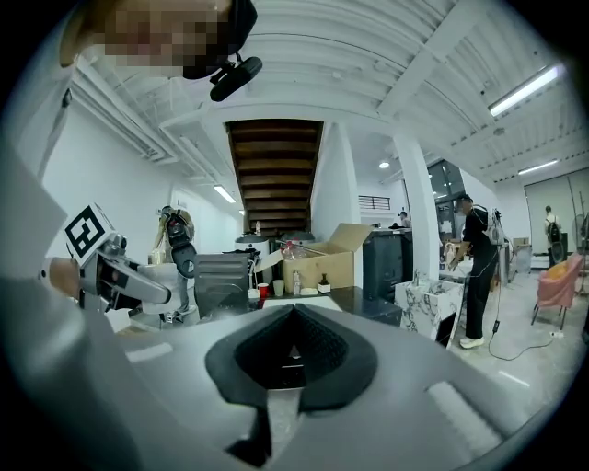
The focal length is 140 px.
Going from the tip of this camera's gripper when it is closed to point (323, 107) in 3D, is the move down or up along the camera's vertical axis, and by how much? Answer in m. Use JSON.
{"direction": "up", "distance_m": 1.413}

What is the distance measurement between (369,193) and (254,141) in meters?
5.793

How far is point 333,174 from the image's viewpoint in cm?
170.0

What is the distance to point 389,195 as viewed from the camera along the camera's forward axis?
19.722ft

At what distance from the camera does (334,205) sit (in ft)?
5.731

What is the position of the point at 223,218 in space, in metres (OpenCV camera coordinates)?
(-2.247, -0.497, 4.056)

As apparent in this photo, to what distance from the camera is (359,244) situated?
3.402 feet

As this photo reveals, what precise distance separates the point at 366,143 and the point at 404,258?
4.579 m

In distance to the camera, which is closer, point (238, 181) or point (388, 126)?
point (388, 126)

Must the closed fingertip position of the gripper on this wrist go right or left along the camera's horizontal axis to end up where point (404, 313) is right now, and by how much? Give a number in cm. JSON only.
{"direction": "right", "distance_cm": 95.1}

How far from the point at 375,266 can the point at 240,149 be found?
88.11 inches

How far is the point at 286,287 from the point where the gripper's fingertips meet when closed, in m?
0.980

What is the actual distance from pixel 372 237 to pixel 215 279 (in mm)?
1584

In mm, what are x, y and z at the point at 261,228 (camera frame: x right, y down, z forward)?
(-722, -125, 2967)

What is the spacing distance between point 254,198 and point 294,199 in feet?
2.465

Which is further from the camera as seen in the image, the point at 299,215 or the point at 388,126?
the point at 299,215

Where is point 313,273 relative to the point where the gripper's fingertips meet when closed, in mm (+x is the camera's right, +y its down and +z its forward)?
(143, 240, 902)

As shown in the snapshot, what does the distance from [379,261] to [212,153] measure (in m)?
2.869

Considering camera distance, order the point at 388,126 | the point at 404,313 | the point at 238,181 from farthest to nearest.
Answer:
the point at 238,181
the point at 388,126
the point at 404,313

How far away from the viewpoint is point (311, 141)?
178.9 centimetres

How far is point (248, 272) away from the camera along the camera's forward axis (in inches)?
43.91

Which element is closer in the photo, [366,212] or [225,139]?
[225,139]

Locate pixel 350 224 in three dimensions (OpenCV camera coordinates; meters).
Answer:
(0.557, -0.105, 1.352)

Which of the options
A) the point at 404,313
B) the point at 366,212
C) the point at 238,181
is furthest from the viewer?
the point at 366,212

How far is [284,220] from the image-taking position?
9.772 feet

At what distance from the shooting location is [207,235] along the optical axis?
3200 millimetres

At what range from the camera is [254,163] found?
75.32 inches
